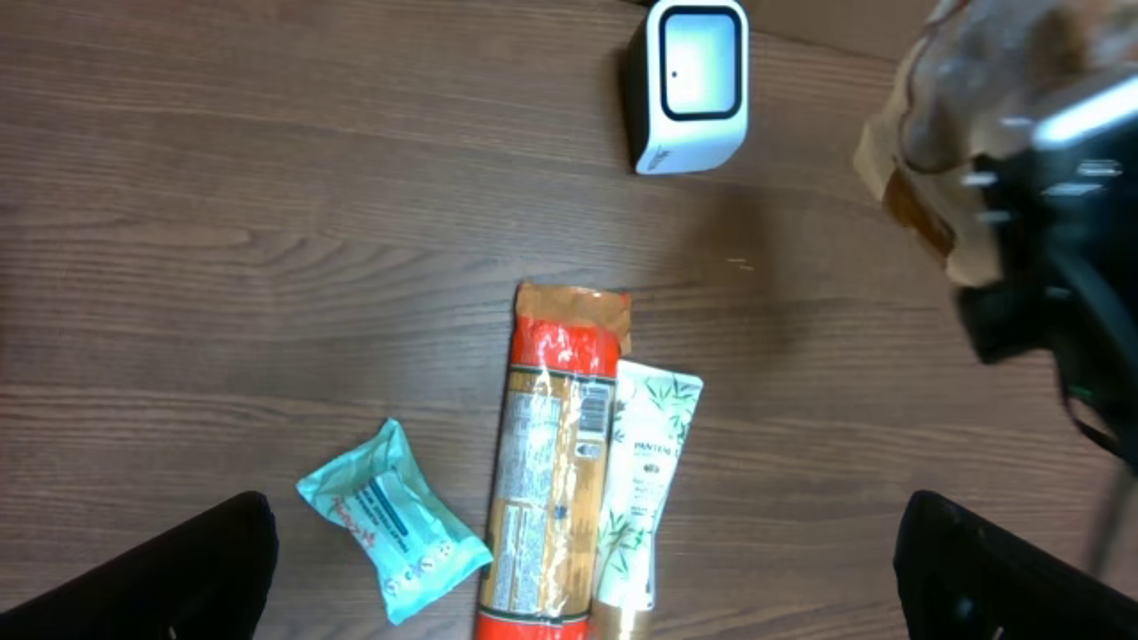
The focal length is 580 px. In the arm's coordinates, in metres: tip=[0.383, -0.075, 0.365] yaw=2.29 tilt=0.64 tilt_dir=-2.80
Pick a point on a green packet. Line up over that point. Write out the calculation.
Green packet: at (368, 495)
Going straight down, the gripper lands at: (440, 423)
Offset right in the image: about -0.049 m
Offset up in the image: about -0.049 m
Image right, in the arm's axes = (cos(yaw), sin(yaw)) = (cos(2.29), sin(2.29)) = (-0.659, 0.752)
Image up, in the arm's axes = (-sin(yaw), cos(yaw)) = (-0.752, -0.659)
Move = offset right * image right + offset up * image up = -0.049 * (-0.659, 0.752) + (-0.049) * (-0.752, -0.659) = (0.069, -0.005) m
Target = tip + move = (0.383, -0.075) + (0.069, -0.005) = (0.452, -0.080) m
Length of the move = sqrt(0.069^2 + (-0.005)^2) = 0.069 m
Lined up before the move (within 0.02 m)? 0.069 >= 0.02, so no
